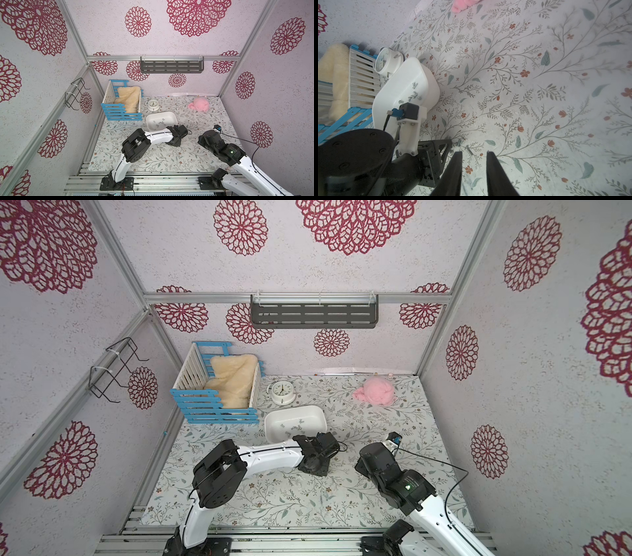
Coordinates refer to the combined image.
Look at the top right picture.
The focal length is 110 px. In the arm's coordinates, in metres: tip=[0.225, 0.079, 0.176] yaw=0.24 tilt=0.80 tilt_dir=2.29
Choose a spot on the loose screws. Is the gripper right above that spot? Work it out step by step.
Loose screws: pixel (469, 151)
Spot straight below the gripper: (506, 136)
Gap right in the picture ~ -0.090 m
Gap up in the picture ~ -0.036 m
Picture right, in the arm's axes = (cos(yaw), sin(yaw)) = (cos(0.24), sin(0.24)) = (0.971, 0.238)
Picture up, in the arm's axes = (-sin(yaw), cos(yaw)) = (-0.238, 0.971)
Move = gap right * picture right + gap up * picture up = -0.090 * (0.971, 0.238) + (-0.036) * (-0.238, 0.971) = (-0.079, -0.056) m
New position = tip + move = (0.225, 0.079) + (-0.079, -0.056) = (0.146, 0.023) m
Distance to move = sqrt((-0.079)**2 + (-0.056)**2) = 0.097 m
Lined up (within 0.02 m)? 0.097 >= 0.02, so no
